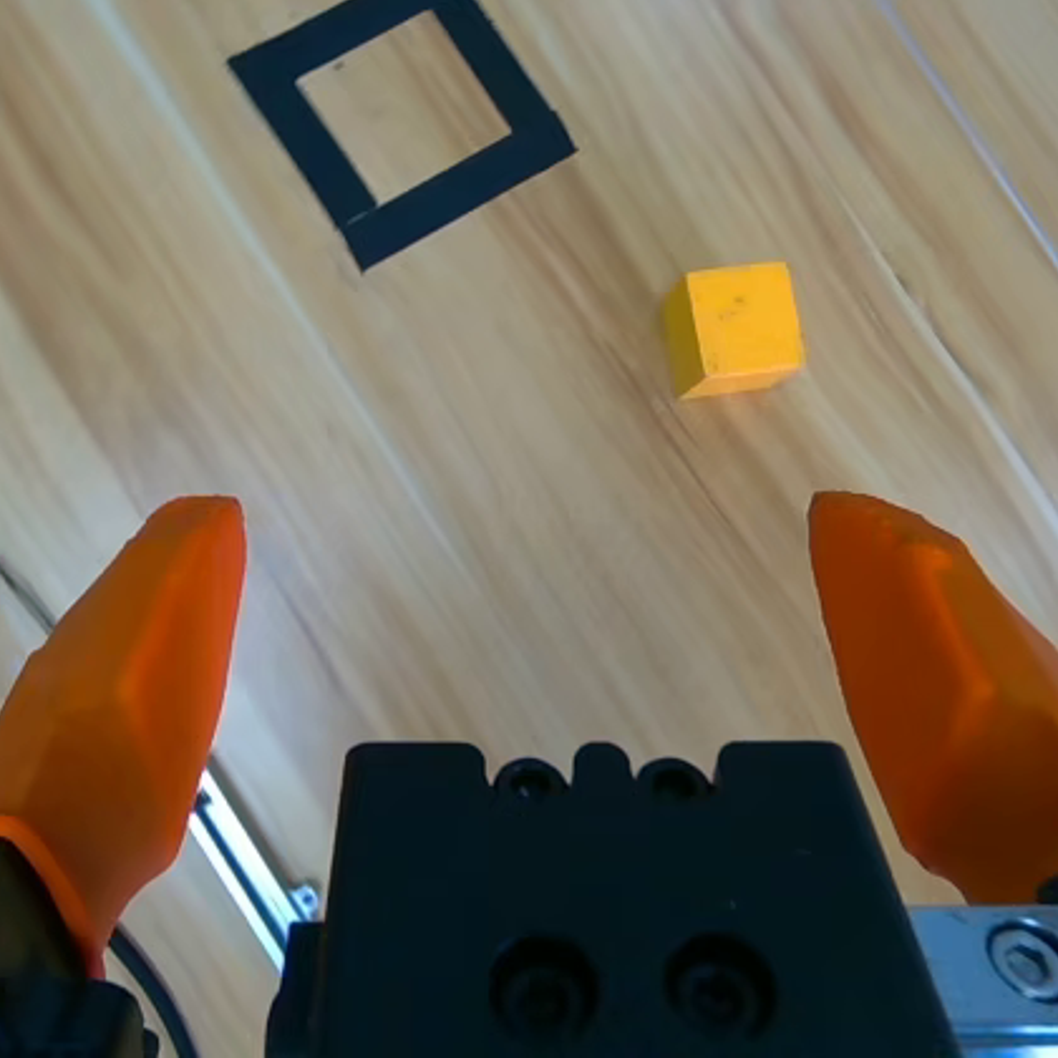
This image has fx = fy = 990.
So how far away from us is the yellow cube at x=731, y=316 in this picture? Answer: 35.9 centimetres
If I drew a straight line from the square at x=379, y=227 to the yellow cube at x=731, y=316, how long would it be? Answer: 14.0 centimetres
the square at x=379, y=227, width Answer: 9.9 centimetres
